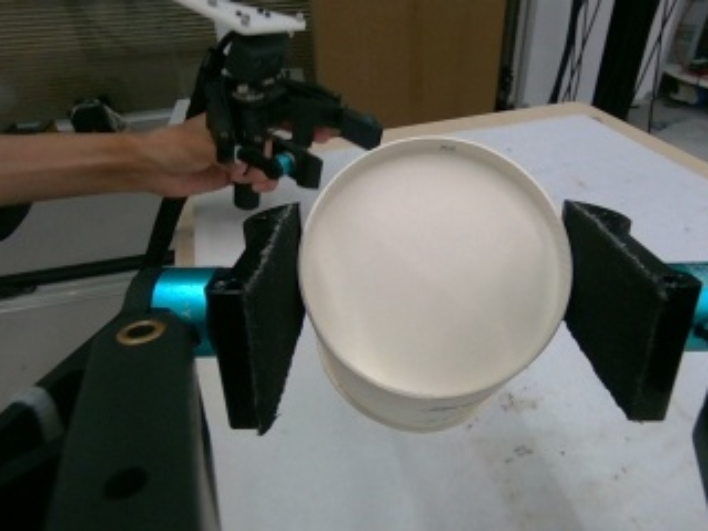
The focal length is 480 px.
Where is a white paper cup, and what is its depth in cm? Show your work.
Location: (436, 268)
Edges: (339, 173), (514, 375)
Size in the image = sqrt((514 - 339)^2 + (375 - 173)^2) = 267 px
Physical size: about 5.4 cm
Depth = focal length * physical size / size in the image = 480 * 5.4 / 267 = 9.7 cm
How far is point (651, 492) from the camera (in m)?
0.23
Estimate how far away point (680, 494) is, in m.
0.23
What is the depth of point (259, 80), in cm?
37.1
